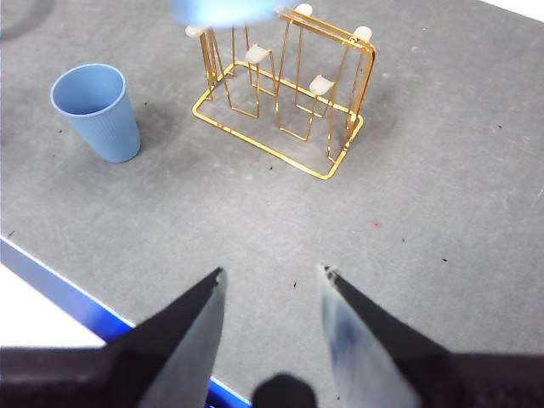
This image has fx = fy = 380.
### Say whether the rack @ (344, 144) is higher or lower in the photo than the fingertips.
In the photo, the rack @ (344, 144) appears higher than the fingertips.

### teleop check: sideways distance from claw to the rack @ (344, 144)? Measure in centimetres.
From here, 9.3 cm to the right.

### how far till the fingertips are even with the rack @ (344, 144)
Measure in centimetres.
I'd say 41.1 cm.

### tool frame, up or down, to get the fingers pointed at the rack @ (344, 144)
It's down in the gripper's frame.

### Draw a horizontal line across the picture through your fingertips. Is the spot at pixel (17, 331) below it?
Yes.

